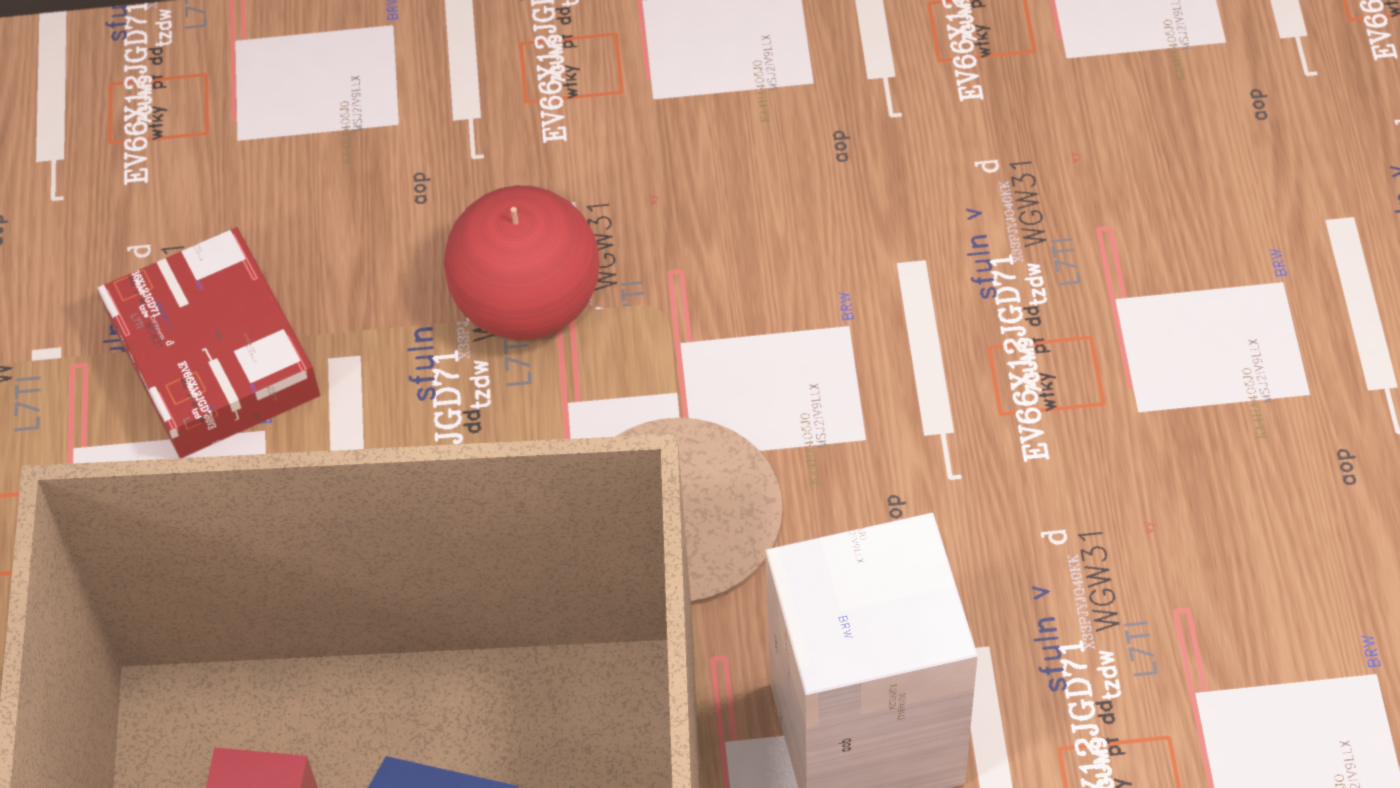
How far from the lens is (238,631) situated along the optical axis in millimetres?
1307

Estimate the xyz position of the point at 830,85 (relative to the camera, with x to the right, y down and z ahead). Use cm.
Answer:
(6.5, -15.3, 148.9)

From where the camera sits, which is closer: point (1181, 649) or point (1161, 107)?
point (1181, 649)

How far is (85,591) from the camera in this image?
4.153 feet

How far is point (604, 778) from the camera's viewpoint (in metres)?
1.296

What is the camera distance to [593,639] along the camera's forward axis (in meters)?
1.326

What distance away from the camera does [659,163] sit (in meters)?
1.468

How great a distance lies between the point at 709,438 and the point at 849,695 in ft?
0.729

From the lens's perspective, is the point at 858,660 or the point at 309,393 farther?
the point at 309,393

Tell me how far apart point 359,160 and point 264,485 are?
314mm

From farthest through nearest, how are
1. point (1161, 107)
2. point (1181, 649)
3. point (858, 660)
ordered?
point (1161, 107), point (1181, 649), point (858, 660)

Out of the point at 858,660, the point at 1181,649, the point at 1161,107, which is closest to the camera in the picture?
the point at 858,660

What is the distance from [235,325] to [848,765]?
14.34 inches

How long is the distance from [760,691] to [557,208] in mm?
242

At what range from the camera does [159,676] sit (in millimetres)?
1329

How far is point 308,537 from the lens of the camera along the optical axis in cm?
123.8

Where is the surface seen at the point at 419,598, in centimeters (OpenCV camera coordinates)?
(-12.0, 8.7, 128.7)

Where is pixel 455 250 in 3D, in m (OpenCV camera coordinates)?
(-0.112, -0.066, 1.379)

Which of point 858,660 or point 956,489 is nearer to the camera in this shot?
point 858,660

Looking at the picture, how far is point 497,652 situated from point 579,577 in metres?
0.075

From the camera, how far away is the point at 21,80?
150.8 cm

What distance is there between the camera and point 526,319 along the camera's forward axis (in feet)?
4.515

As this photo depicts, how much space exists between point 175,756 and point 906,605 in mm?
337
